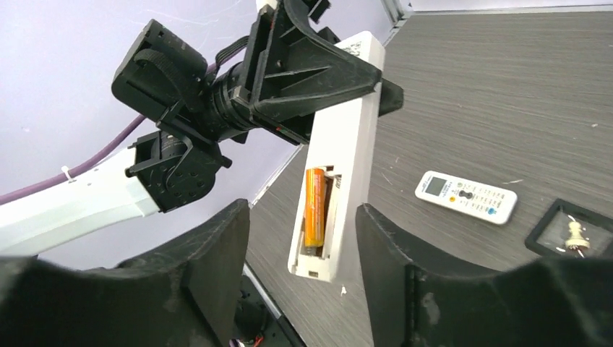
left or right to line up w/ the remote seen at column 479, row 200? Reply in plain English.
From what I can see, right.
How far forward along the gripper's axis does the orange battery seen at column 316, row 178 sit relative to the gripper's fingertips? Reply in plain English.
Around 27 mm to go.
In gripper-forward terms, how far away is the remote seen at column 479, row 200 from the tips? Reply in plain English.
Approximately 160 mm.
